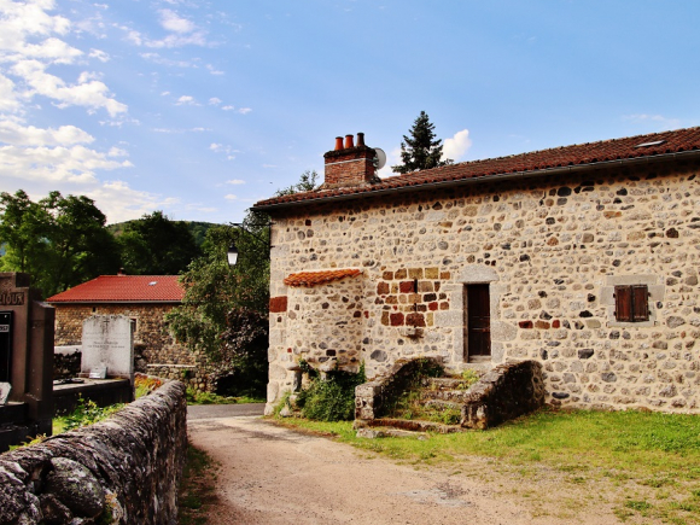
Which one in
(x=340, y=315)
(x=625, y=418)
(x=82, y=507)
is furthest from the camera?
(x=340, y=315)

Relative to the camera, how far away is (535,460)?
281 inches

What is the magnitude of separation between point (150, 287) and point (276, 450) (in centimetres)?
2283

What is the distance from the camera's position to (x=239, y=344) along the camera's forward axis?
21161 millimetres

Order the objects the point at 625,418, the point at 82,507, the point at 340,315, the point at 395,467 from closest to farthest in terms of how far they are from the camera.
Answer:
the point at 82,507, the point at 395,467, the point at 625,418, the point at 340,315

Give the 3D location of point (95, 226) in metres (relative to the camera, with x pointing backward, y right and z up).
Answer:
(-41.53, -16.98, 2.43)

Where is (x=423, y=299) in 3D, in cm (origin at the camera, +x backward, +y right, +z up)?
(-1153, 140, -72)

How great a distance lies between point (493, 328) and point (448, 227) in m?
2.09

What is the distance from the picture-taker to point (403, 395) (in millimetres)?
10416

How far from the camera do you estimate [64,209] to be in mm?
40484

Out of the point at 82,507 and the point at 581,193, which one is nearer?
the point at 82,507

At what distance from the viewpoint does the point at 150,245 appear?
5102 centimetres

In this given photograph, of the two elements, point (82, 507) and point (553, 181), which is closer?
point (82, 507)

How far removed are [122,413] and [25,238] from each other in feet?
125

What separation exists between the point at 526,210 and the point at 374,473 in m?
5.74

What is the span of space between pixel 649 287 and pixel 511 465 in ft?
14.1

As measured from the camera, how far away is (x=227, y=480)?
21.7 feet

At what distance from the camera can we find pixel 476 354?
36.7 ft

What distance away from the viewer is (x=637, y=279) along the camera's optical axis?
377 inches

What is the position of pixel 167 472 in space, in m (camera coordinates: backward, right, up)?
(-4.68, -1.38, -1.59)

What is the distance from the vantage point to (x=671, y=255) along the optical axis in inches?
367

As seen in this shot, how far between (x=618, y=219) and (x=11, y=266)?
37923 millimetres

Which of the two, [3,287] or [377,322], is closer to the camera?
[3,287]
